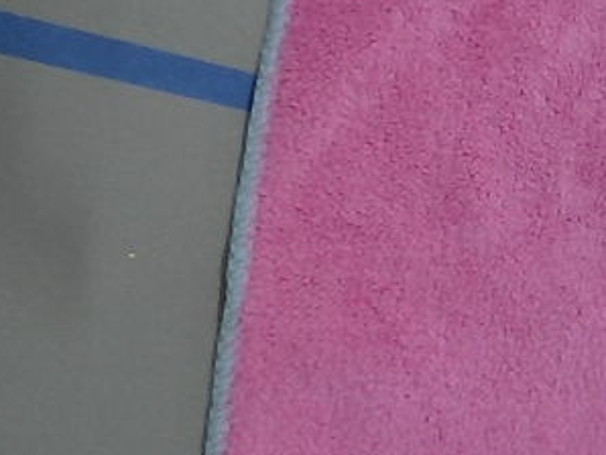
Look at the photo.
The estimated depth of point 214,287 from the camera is 0.24 m.
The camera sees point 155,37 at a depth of 0.23 m.
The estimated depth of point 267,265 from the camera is 0.24 m.
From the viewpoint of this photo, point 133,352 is 0.23 m away.
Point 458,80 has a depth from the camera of 0.27 m.
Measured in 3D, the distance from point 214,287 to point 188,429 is 0.04 m.
